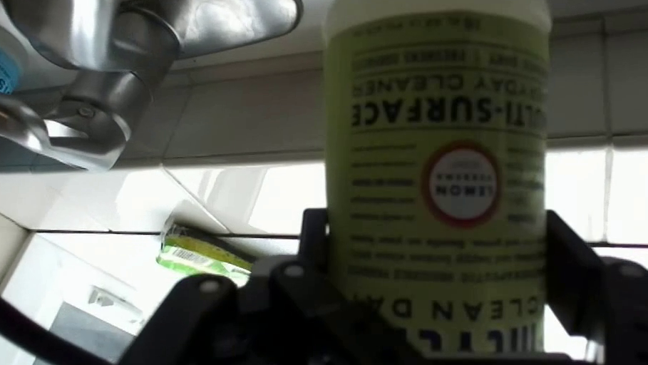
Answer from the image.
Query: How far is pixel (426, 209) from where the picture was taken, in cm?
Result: 12.9
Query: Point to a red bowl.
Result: No red bowl in this image.
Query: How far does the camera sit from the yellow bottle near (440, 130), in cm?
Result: 13.0
